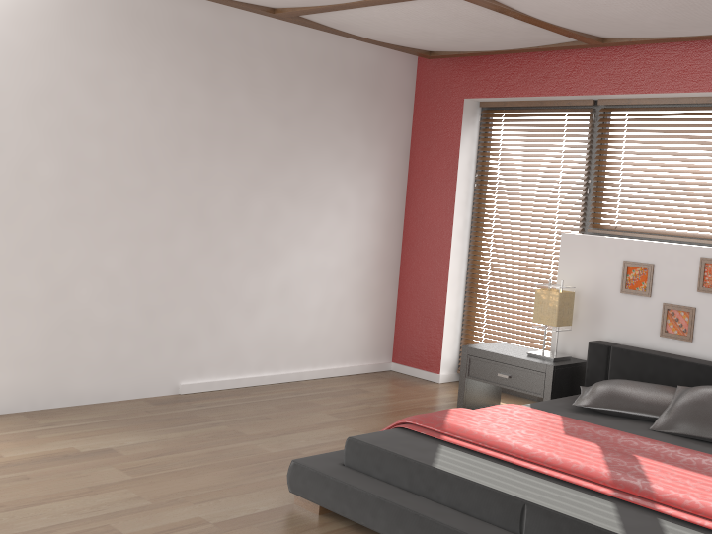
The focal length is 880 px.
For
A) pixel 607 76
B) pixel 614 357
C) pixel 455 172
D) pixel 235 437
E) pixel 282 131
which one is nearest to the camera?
pixel 235 437

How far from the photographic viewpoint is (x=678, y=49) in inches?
202

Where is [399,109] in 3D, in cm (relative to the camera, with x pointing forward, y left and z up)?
(659, -33, 120)

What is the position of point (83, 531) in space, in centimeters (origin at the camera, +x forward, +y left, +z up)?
(331, 100, -97)

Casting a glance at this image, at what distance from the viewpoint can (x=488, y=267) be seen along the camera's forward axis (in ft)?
21.0

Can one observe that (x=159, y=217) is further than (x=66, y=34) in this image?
Yes

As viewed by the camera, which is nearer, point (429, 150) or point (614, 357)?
point (614, 357)

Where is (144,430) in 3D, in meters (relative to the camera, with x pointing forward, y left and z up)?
(4.67, 1.11, -0.86)

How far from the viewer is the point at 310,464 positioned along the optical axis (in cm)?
369

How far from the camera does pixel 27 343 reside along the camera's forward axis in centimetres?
484

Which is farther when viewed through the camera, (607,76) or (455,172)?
(455,172)

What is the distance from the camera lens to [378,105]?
21.1 ft

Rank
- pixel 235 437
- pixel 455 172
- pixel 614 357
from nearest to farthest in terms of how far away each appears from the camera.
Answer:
pixel 235 437, pixel 614 357, pixel 455 172

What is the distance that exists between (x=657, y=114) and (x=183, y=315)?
3229 mm

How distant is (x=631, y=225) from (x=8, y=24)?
12.5ft

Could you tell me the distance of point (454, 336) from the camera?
655cm

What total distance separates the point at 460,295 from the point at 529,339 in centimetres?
67

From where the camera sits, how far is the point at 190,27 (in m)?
5.29

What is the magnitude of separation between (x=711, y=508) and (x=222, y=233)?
11.6ft

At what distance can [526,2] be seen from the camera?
14.2 feet

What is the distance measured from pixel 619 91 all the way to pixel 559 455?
2828 mm

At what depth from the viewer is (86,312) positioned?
16.6ft

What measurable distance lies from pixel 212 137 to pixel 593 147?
2503 millimetres
